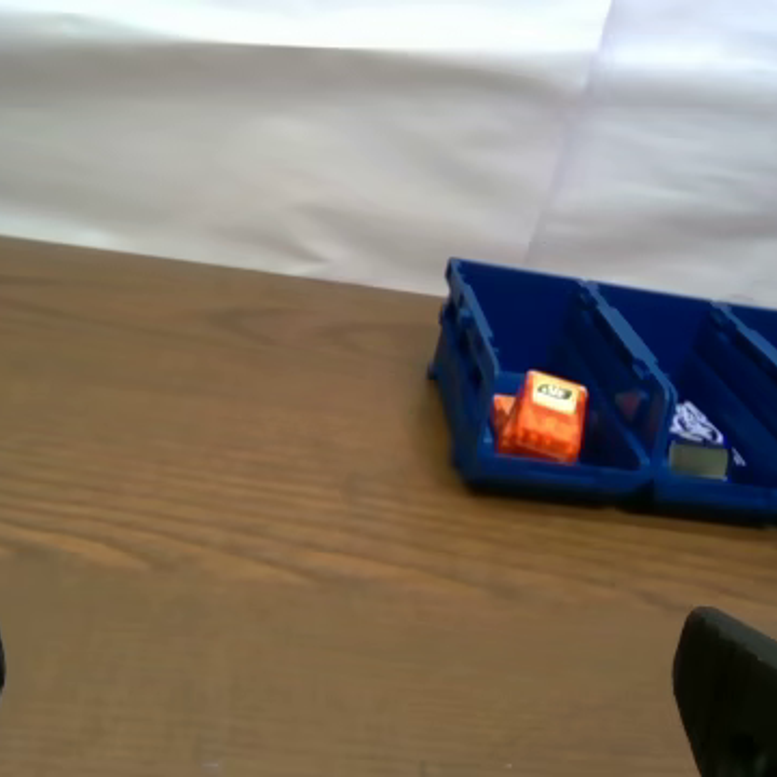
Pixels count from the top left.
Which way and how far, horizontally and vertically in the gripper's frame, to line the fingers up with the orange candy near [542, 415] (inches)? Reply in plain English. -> To line the gripper up with the orange candy near [542, 415] in its own frame, it should move 4.1 inches right and 4.5 inches down.
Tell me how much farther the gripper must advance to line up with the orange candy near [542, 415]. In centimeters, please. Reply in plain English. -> Measured along the approach axis, the fingertips are short of the orange candy near [542, 415] by 28.3 centimeters.
